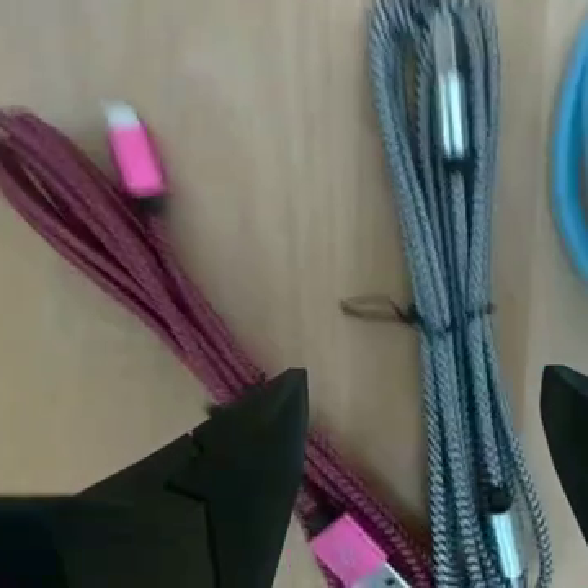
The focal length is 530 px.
Depth-wise, along the approach, the pink plug seen at (128, 133) lies in front of the fingers by 41 millimetres.
Measured left/right from the fingertips, the pink plug seen at (128, 133) sits 71 millimetres to the left.
